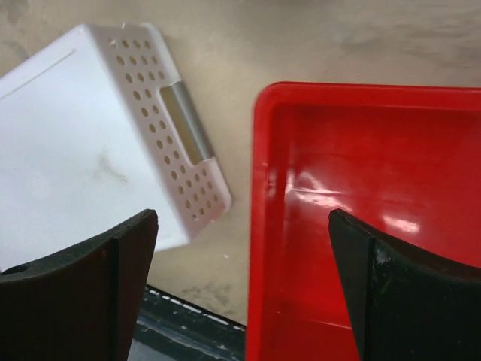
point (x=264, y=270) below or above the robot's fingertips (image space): below
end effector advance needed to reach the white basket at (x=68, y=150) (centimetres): 10.0
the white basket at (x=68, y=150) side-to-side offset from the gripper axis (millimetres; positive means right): -153
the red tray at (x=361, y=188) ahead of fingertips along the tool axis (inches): 3.6
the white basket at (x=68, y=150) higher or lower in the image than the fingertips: higher
